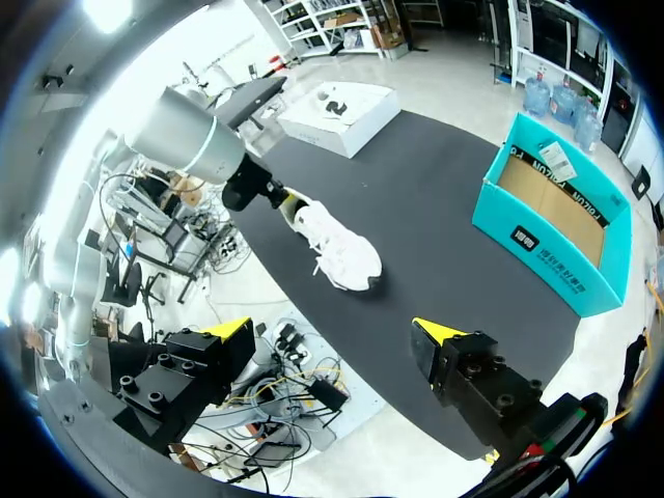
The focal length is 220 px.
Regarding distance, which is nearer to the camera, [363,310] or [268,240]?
[363,310]

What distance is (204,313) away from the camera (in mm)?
1671

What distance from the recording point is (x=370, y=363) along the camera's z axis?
0.403 metres

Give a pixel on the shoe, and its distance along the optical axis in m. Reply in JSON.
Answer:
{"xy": [337, 249], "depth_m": 0.417}

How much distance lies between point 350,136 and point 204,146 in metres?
0.449

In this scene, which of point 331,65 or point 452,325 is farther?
point 331,65

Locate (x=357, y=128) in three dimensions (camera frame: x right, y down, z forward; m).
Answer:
(0.070, -0.344, 0.583)

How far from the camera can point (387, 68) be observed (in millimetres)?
2286

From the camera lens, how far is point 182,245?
1652 millimetres

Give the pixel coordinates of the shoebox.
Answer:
(556, 218)

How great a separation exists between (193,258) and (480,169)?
220.7 centimetres

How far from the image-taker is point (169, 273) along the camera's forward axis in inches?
85.79

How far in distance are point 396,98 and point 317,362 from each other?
1.265 metres

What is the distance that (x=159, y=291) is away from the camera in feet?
7.150

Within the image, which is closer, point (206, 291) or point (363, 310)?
point (363, 310)

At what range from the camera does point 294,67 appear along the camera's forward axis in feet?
12.093

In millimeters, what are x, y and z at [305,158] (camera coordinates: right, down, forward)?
(-98, -303, 726)

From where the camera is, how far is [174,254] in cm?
163.8

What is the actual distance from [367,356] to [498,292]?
12.14 inches
